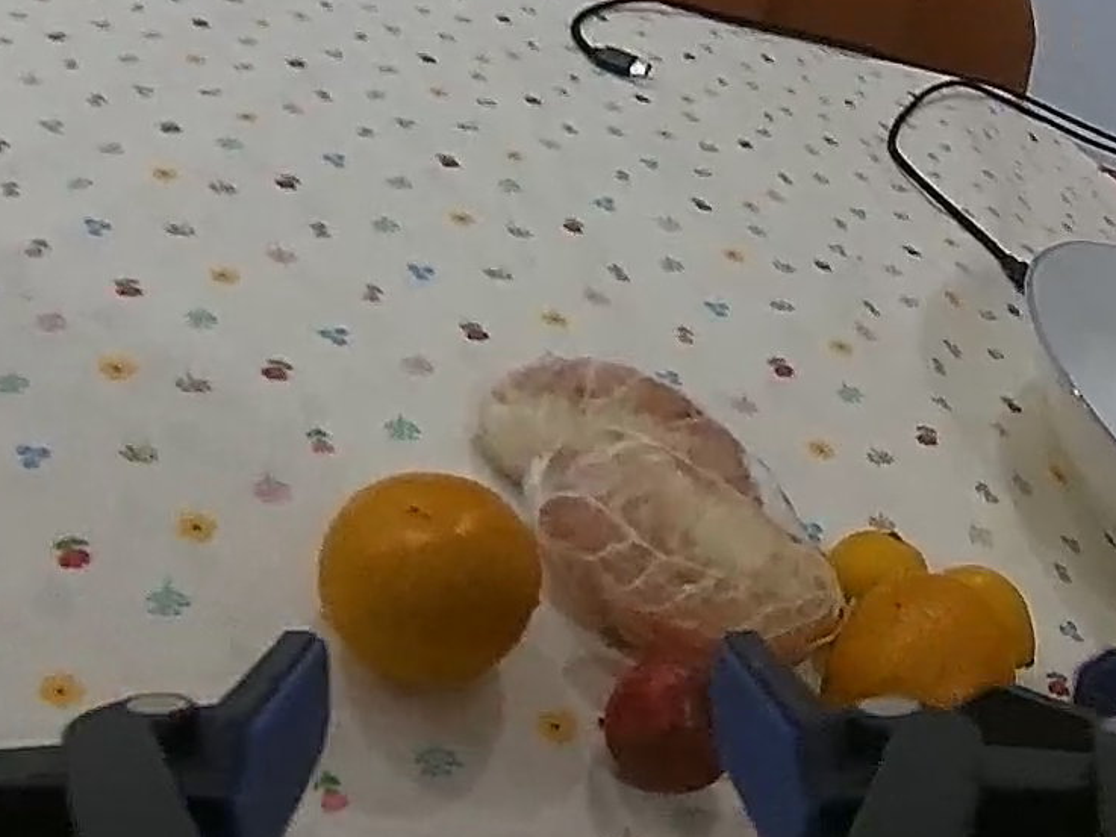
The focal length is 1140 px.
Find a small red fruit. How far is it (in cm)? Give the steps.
Position in the image: (662, 724)
Endpoints: (656, 645), (662, 794)
Apparent span = √((662 − 656)² + (794 − 645)²) = 149 px
Physical span ≈ 2.7 cm
Distance from the camera = focal length × physical span / apparent span = 1140 × 2.7 / 149 = 20.7 cm
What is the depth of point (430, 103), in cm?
39.1
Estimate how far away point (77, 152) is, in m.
0.310
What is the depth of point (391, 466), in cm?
24.4
